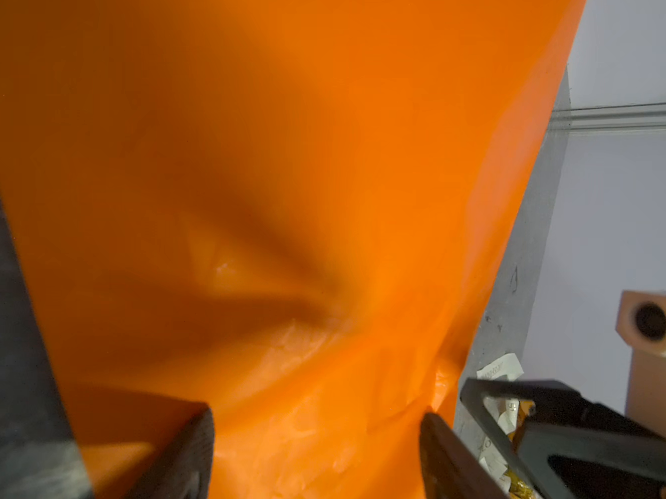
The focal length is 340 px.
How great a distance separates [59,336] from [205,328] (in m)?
0.031

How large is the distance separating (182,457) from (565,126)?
71.9 cm

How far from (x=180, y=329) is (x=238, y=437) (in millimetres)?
43

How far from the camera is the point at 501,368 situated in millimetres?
465

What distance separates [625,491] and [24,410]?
250 mm

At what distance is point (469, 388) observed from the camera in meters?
0.224

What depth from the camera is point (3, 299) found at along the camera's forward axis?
0.188 ft

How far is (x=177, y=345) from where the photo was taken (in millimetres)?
82

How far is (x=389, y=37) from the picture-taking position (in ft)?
0.284

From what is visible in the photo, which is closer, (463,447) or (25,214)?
(25,214)

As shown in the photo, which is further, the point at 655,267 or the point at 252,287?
the point at 655,267

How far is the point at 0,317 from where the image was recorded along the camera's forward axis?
5.7 centimetres

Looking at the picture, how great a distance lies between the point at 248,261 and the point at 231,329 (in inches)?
0.73

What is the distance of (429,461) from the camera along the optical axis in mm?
87

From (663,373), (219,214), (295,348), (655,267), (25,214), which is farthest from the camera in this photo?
(655,267)

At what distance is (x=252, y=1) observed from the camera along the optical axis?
6.5 cm

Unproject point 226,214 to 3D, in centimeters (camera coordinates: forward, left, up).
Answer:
(8.2, 2.7, 0.8)

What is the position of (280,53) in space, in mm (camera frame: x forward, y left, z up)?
(71, 12, 40)

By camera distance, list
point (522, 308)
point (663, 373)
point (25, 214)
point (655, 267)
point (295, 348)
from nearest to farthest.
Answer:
point (25, 214)
point (295, 348)
point (663, 373)
point (522, 308)
point (655, 267)

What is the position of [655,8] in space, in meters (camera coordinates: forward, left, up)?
(0.424, -0.378, 0.267)

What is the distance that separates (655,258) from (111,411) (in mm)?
804

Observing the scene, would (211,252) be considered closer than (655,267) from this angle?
Yes

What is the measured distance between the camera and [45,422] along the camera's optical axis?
0.216 ft
